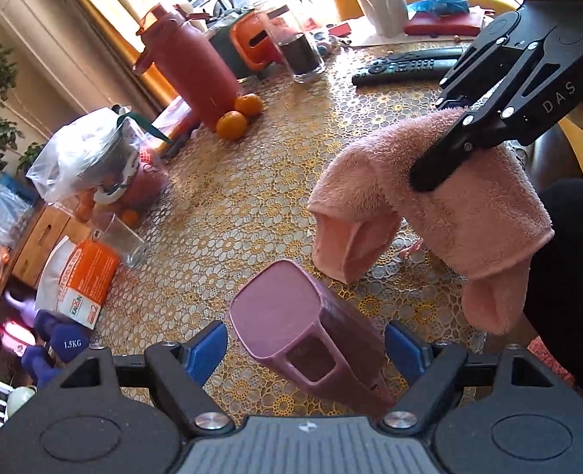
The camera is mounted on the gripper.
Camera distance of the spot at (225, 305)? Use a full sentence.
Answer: From where the picture was taken, the spot at (225, 305) is about 327 mm away.
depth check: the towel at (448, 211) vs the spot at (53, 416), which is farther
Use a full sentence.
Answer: Between the towel at (448, 211) and the spot at (53, 416), the greater distance from the camera belongs to the towel at (448, 211).
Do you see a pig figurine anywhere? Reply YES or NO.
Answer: NO
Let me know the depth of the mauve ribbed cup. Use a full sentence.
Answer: The picture puts the mauve ribbed cup at a depth of 138 mm.
